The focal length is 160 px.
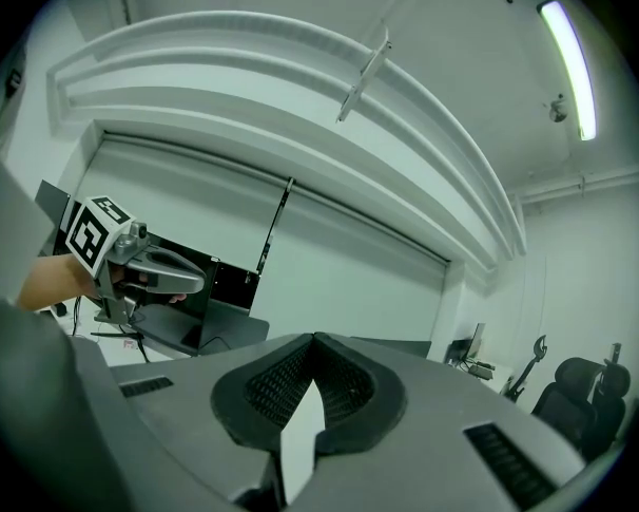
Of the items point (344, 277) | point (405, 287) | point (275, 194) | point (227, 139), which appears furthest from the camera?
point (405, 287)

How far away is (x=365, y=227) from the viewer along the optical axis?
1.164m

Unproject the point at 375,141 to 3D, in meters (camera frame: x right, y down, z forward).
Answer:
(0.358, -0.713, 0.856)

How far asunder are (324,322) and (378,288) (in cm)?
48.2

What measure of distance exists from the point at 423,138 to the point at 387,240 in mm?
757

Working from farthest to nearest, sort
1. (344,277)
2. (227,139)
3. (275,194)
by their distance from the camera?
(344,277), (275,194), (227,139)

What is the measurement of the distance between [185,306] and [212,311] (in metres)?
0.163

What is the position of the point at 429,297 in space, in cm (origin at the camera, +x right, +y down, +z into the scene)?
(108.3, 39.9, 137.6)

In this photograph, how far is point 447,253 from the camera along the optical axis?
1.309 metres

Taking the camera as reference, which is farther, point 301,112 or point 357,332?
point 357,332

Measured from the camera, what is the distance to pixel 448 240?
1.203 metres

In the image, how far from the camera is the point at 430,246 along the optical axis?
1297 millimetres

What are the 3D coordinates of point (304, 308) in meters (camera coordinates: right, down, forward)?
(-0.096, 0.336, 0.982)

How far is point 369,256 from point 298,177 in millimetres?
733

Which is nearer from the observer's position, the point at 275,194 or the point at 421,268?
the point at 275,194

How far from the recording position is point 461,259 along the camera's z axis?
133.3 centimetres

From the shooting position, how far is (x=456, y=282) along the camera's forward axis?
4.408 feet

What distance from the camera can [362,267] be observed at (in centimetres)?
113.4

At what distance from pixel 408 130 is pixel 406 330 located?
57.94 inches

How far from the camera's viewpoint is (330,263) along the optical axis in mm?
1057

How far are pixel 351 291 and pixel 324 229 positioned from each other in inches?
18.56

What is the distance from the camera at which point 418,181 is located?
95.6cm

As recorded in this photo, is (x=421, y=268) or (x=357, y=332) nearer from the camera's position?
(x=357, y=332)
